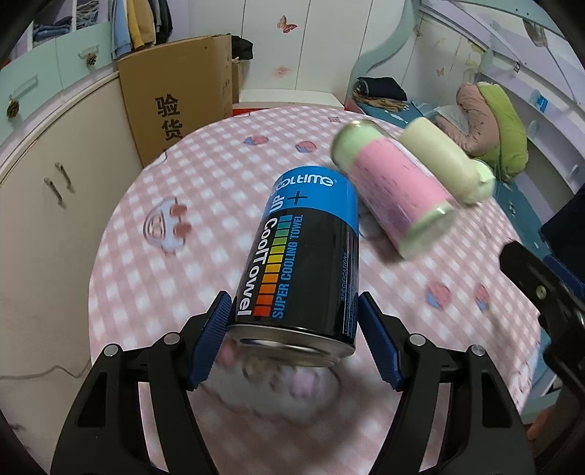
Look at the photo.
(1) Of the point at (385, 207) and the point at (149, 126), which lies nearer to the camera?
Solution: The point at (385, 207)
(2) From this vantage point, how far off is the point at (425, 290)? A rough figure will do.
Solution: 0.17 m
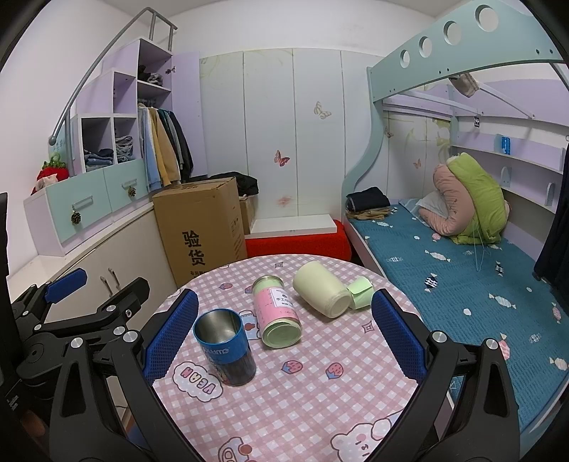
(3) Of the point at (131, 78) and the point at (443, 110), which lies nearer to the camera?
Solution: The point at (131, 78)
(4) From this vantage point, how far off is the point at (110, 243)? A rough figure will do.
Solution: 0.75 m
